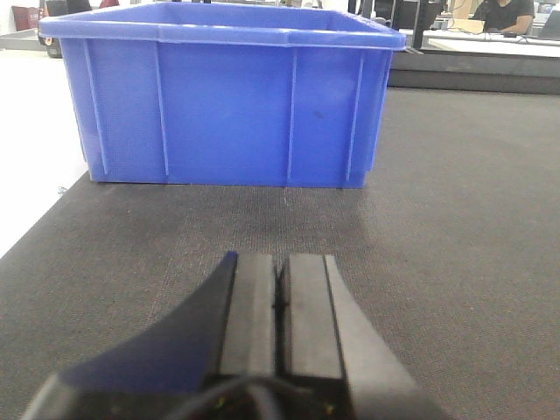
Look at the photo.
Measured from the camera, the surface at (412,243) is 0.397 m away.
Out of the surface at (241,203) and the surface at (512,178), closest to the camera is the surface at (241,203).
From the lens, the surface at (316,44) is about 0.411 m away.
Given the surface at (554,153) and the surface at (157,214), the farther one from the lens is the surface at (554,153).
Along the camera's viewing axis, the surface at (78,255) is 0.357 m out.
The 3D distance between the surface at (554,153) and the surface at (412,243) comes to 0.413 m.
